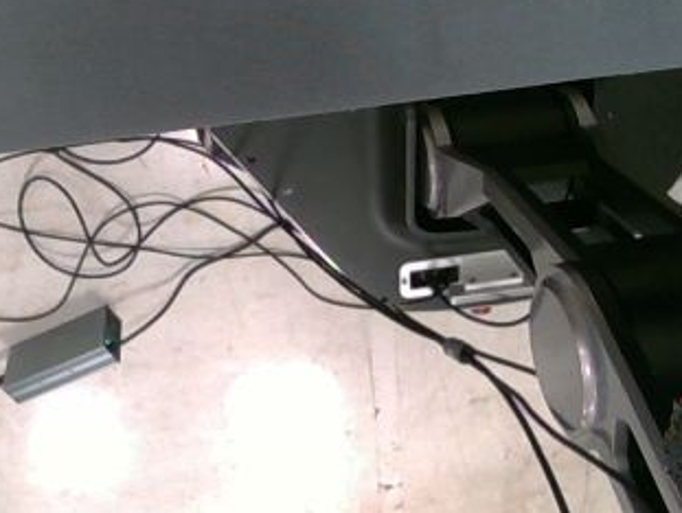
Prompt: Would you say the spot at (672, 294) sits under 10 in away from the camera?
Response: No.

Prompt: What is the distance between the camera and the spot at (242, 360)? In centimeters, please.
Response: Around 152 cm.

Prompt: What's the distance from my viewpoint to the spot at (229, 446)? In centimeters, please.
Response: Around 167 cm.

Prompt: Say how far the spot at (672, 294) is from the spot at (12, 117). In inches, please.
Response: Around 17 in.

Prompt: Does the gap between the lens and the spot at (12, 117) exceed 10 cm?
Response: Yes.

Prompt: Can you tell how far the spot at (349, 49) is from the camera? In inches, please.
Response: Around 9 in.

